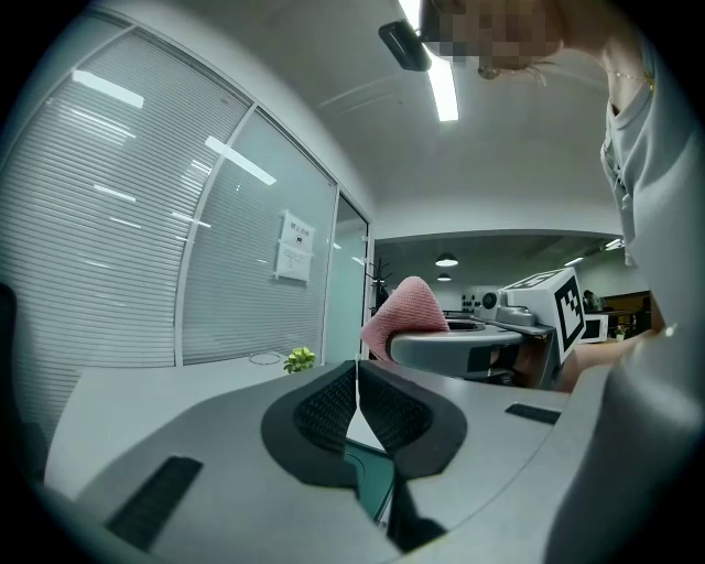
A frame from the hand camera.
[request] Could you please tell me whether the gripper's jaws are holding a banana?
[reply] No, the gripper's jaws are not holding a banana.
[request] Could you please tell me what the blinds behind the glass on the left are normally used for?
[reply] They are normally used to block light and give privacy.
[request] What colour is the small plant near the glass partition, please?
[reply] Bright yellow-green.
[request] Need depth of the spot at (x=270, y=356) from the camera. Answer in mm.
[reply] 855 mm.
